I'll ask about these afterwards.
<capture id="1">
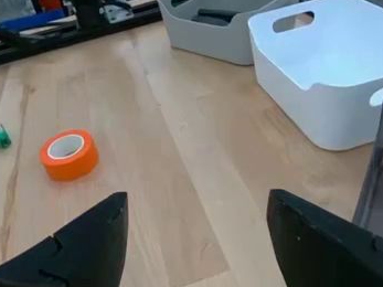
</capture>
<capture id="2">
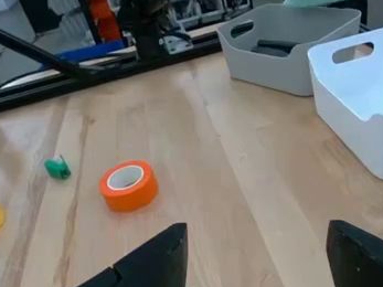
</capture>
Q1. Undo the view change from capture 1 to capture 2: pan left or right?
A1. right

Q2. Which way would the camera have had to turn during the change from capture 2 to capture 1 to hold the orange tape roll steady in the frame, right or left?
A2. left

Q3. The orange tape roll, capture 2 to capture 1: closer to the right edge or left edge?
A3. left edge

